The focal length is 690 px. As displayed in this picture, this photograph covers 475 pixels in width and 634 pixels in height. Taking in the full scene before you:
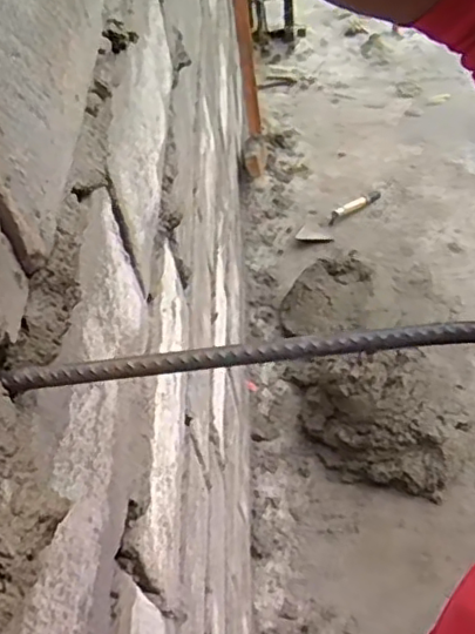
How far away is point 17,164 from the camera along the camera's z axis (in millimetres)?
370

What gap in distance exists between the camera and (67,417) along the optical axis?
436mm

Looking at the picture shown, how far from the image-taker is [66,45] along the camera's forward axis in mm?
472

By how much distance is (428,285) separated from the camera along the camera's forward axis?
7.161ft

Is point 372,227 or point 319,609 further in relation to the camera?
point 372,227

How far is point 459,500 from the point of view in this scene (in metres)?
1.78

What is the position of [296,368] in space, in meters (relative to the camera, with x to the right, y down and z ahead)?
(0.171, 0.148, 2.023)

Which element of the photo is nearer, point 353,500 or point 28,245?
point 28,245

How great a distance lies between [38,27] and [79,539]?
1.054ft

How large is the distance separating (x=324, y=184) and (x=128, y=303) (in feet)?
6.78

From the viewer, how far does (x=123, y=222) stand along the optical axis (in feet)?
2.04

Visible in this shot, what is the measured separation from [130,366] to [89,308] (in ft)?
0.51

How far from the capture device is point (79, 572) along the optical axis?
0.44 m

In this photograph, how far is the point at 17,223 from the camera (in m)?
0.37

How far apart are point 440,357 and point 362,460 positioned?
0.39 meters

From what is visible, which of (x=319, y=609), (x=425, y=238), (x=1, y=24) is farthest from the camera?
(x=425, y=238)

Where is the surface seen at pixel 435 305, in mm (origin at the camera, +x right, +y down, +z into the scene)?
(597, -34, 2080)

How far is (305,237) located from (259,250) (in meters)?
0.16

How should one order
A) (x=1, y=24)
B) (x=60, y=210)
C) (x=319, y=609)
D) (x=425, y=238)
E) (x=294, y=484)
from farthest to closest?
(x=425, y=238)
(x=294, y=484)
(x=319, y=609)
(x=60, y=210)
(x=1, y=24)

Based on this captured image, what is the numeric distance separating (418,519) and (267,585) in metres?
0.41

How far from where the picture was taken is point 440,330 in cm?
34.5

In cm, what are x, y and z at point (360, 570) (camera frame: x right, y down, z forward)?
(30.2, 61.8, 171.4)

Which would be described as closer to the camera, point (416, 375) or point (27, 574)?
point (27, 574)
